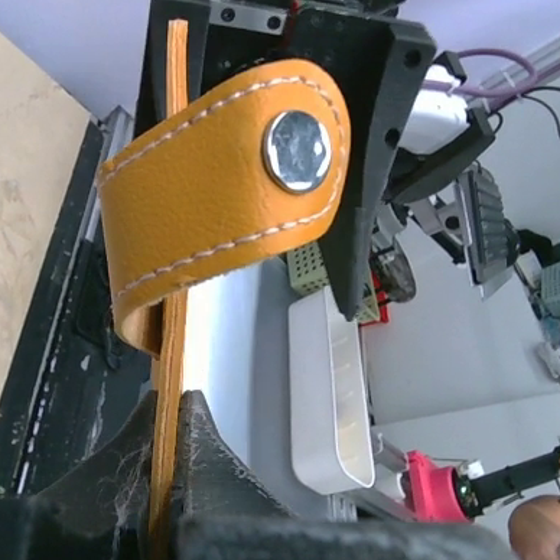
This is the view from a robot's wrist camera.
(1) Tell me whether the shiny metal snap seen at x=298, y=145 sits left of the fingers.
Solution: nope
(2) My fingers vs the orange leather seen at x=195, y=210: how far apart, left to right? Answer in a sentence.
Solution: The left/right displacement of the orange leather seen at x=195, y=210 relative to the tool tip is 0.6 centimeters to the right.
